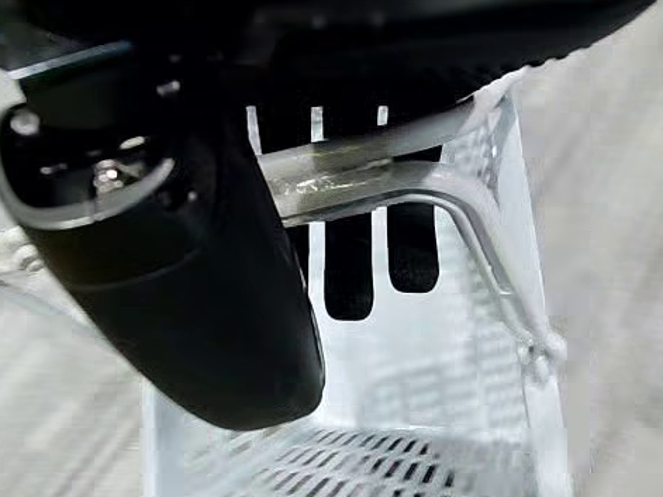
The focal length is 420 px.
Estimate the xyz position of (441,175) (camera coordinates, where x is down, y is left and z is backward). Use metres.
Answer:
(-0.018, -0.026, -0.102)

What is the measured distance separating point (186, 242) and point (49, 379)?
816mm

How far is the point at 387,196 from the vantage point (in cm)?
10.1

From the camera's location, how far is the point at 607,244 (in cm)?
62.5

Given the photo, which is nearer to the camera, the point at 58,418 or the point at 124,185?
the point at 124,185

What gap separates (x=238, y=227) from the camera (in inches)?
2.41

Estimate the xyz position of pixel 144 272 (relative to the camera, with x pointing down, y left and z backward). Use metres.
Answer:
(0.003, 0.025, -0.055)

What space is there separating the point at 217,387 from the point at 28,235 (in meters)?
0.038

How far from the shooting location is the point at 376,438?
38.9 cm

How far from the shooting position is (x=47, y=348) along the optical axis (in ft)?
2.371

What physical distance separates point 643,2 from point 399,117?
0.044 meters

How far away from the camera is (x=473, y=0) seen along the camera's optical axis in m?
0.061

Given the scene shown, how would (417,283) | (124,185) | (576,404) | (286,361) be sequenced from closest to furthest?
(124,185) → (286,361) → (417,283) → (576,404)

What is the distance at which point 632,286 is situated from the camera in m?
0.598

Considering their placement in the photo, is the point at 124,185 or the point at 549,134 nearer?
the point at 124,185

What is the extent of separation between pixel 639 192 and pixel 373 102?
72.5 cm

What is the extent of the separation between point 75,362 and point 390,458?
0.597m

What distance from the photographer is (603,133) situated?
69.4 centimetres

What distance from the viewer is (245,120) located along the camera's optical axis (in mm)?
64

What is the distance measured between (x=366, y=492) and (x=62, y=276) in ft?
0.985

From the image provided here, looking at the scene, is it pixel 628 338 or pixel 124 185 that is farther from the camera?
pixel 628 338

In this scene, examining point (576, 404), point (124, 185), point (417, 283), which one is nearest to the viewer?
point (124, 185)

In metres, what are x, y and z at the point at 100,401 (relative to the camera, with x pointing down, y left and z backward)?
(0.244, 0.368, -0.669)
